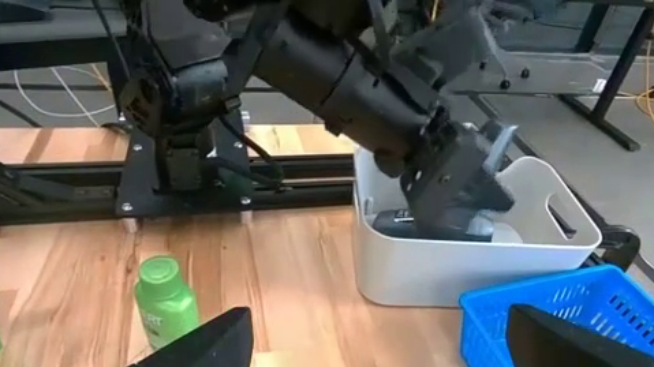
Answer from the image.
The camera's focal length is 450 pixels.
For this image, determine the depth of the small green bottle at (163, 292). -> Roughly 25.0 cm.
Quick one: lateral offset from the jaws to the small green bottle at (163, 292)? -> 11.5 cm left.
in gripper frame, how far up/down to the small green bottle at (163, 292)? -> 5.6 cm down.
